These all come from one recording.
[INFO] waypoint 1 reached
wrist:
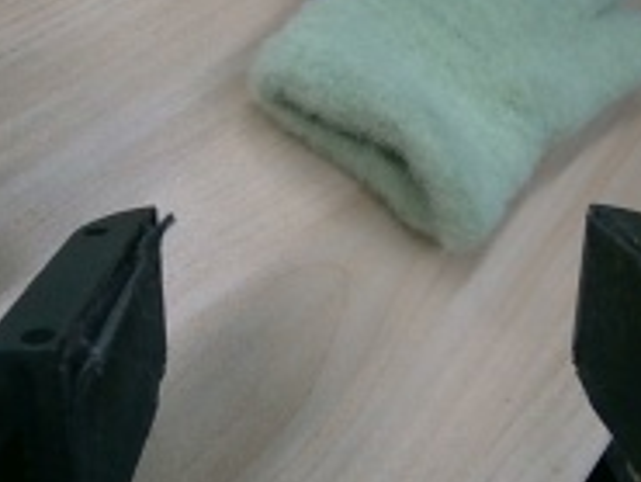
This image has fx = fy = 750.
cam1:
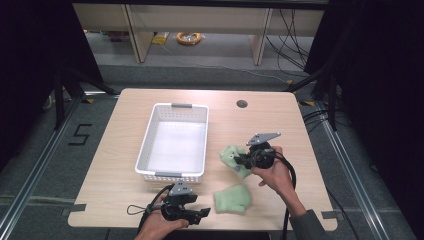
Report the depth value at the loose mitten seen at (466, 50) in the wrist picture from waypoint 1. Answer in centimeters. 17.1
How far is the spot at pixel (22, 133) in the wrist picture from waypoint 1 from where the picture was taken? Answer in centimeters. 14.4
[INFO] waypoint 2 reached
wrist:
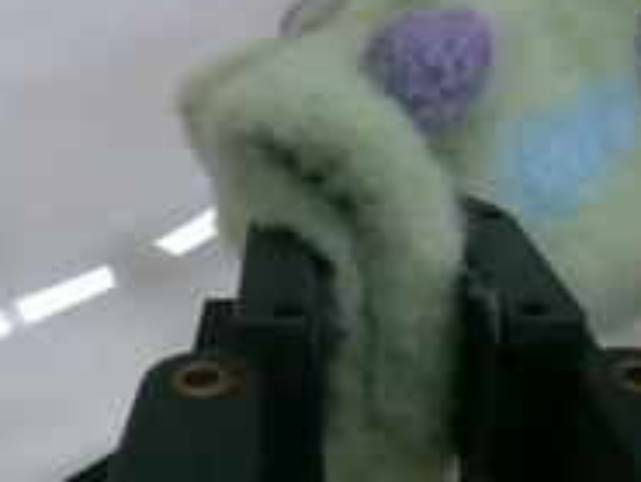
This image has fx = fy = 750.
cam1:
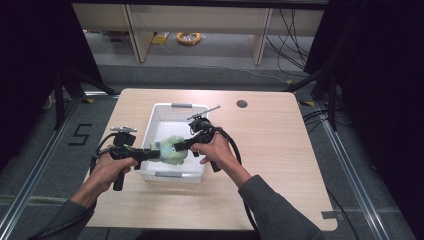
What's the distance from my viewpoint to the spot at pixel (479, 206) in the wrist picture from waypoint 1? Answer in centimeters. 15.8
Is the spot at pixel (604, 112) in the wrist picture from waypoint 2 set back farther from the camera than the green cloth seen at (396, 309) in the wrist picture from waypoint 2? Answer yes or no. yes
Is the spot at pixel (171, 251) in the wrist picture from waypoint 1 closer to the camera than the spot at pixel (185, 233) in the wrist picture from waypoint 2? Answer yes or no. yes
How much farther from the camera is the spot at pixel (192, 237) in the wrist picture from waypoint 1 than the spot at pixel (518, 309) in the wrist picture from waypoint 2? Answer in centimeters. 7.2
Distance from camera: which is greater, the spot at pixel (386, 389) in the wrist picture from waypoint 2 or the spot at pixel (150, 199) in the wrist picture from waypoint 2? spot at pixel (150, 199) in the wrist picture from waypoint 2
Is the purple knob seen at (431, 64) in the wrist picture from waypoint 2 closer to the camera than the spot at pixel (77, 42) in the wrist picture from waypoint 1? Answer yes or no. yes
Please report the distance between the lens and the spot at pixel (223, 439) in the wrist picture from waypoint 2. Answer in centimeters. 6.1
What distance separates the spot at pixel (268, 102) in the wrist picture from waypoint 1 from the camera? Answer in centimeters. 16.1
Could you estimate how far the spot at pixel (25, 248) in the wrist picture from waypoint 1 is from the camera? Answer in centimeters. 13.4
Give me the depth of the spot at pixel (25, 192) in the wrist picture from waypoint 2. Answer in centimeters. 21.2
